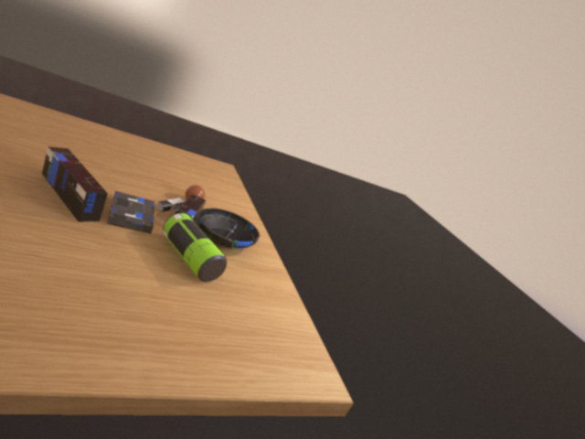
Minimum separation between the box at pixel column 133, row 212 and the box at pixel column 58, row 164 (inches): 0.4
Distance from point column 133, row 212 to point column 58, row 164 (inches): 5.7
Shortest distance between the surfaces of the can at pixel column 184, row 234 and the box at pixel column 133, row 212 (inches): 0.7
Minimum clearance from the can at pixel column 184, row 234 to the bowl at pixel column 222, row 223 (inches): 0.9
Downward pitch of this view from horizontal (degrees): 20
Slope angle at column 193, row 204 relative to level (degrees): 0
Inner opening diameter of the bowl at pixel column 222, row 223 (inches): 4.7
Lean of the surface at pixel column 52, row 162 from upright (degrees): 0
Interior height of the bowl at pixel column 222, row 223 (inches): 1.2
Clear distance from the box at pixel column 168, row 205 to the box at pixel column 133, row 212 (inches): 0.3
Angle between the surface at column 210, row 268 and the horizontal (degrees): 89
